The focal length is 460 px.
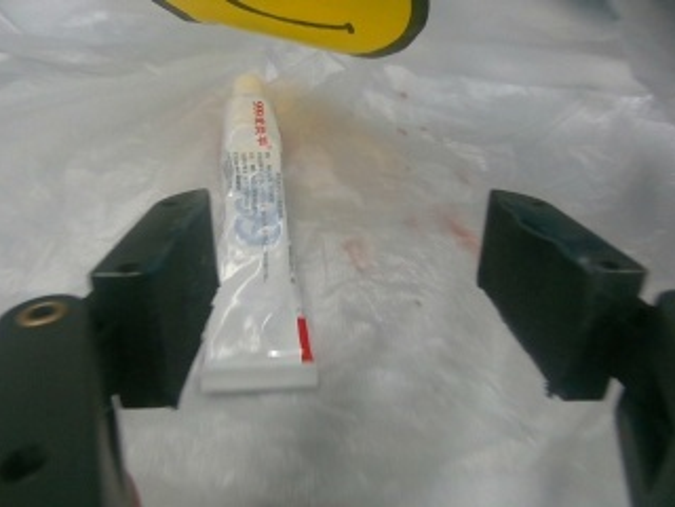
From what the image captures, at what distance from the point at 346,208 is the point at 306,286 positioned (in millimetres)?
40

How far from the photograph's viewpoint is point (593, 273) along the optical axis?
0.076m

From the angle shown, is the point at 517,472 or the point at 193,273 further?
the point at 517,472

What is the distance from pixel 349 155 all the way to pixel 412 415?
4.39 inches

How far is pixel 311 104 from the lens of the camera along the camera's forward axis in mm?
216

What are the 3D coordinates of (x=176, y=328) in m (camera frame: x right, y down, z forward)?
(-0.030, 0.014, 0.083)

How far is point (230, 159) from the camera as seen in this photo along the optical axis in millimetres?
172

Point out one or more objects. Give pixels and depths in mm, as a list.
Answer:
- tube (256, 254): 155 mm

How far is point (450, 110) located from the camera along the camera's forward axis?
22.9 centimetres

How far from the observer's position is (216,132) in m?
0.194

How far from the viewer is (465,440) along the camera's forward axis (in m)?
0.138

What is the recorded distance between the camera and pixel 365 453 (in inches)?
5.19

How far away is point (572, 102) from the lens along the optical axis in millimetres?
250

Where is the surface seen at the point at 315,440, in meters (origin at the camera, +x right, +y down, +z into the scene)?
(-0.007, 0.054, 0.132)

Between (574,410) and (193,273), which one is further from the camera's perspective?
(574,410)

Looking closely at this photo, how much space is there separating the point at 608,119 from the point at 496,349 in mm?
163

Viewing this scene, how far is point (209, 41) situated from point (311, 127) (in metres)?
0.074

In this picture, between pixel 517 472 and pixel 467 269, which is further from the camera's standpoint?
pixel 467 269
